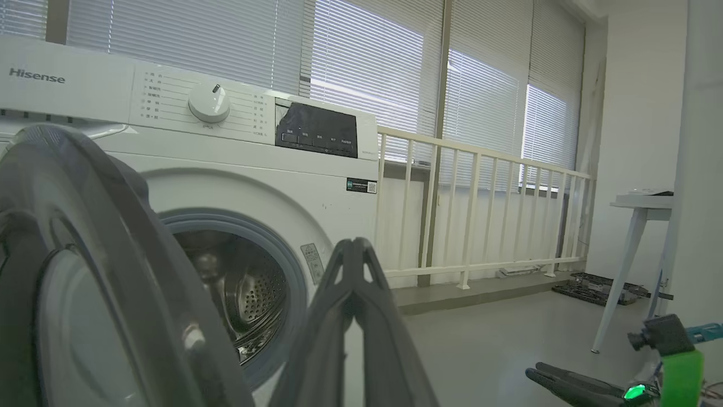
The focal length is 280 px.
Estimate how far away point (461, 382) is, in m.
0.964
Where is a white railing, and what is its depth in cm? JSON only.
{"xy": [521, 239], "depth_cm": 180.4}
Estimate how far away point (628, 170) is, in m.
1.827
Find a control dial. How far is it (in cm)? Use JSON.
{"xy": [209, 103], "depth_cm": 38.7}
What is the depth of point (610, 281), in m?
1.856
